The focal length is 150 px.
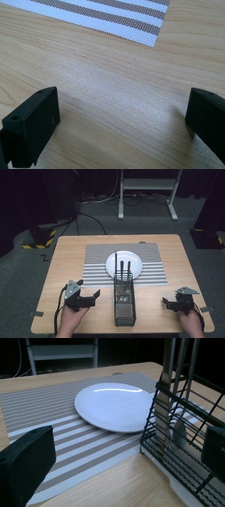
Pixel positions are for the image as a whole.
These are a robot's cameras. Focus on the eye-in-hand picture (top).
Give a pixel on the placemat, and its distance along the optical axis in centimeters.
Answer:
(107, 17), 14.7 centimeters

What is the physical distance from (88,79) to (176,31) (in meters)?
0.092

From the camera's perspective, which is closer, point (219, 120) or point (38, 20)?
point (219, 120)

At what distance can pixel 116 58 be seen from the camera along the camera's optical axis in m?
0.124

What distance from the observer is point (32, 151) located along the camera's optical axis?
0.203ft

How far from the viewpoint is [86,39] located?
134 millimetres

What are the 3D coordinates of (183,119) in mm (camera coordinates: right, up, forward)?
(47, -23, 102)

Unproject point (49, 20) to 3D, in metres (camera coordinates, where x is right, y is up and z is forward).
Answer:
(-0.061, 0.062, 0.145)

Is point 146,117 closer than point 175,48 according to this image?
Yes

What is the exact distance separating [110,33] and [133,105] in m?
0.070

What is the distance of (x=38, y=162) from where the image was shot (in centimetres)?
8.8

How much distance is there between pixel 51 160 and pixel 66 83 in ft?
0.170

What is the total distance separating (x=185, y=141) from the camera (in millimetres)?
96

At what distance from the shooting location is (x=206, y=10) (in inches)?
6.13

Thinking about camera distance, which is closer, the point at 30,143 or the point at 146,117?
the point at 30,143

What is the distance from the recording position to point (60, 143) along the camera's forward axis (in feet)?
0.306

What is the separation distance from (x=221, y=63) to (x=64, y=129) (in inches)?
5.14

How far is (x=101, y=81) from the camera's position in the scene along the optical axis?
0.114 meters
